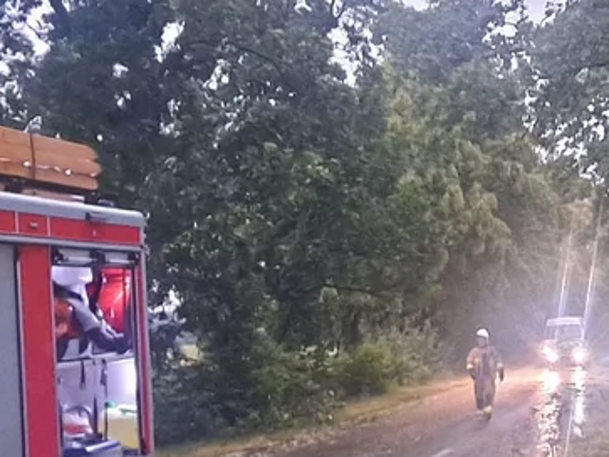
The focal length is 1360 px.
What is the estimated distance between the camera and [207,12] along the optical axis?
19.8m

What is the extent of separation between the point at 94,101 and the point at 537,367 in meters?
23.7

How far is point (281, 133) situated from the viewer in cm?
2045

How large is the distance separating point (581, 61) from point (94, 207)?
14907mm

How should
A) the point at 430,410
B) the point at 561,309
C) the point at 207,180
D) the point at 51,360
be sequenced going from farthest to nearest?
the point at 561,309 > the point at 430,410 > the point at 207,180 > the point at 51,360

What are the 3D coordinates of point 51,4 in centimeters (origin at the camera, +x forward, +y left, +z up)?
(2042, 346, 313)

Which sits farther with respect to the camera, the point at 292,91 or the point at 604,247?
the point at 604,247

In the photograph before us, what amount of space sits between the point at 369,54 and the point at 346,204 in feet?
10.9

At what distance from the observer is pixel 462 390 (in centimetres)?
3062

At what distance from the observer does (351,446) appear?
19.2m

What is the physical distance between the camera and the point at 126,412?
28.9 feet

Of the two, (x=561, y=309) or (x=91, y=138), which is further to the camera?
(x=561, y=309)

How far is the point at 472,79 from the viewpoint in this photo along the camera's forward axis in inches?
1460

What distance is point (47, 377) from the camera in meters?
7.49

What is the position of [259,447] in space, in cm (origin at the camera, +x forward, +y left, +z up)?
(1975, 62, -311)

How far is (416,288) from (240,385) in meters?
12.3

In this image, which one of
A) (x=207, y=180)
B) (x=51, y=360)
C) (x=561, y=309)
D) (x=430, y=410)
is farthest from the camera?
(x=561, y=309)

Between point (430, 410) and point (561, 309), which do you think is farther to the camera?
point (561, 309)

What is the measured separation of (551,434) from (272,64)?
21.9 feet

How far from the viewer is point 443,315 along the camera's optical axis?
38.5 meters

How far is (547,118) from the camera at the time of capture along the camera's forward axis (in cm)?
2277

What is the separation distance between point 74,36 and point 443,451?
791 centimetres

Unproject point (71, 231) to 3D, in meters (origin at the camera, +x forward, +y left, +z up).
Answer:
(7.91, 1.25, -0.02)
